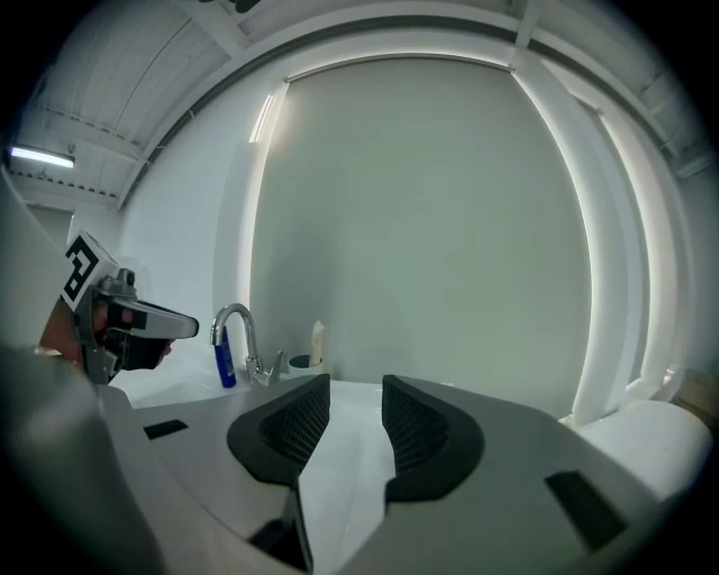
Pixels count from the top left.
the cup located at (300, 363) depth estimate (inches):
14
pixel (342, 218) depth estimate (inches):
22
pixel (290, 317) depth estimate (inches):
23
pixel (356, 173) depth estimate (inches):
22
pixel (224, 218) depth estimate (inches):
20
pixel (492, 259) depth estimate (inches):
18
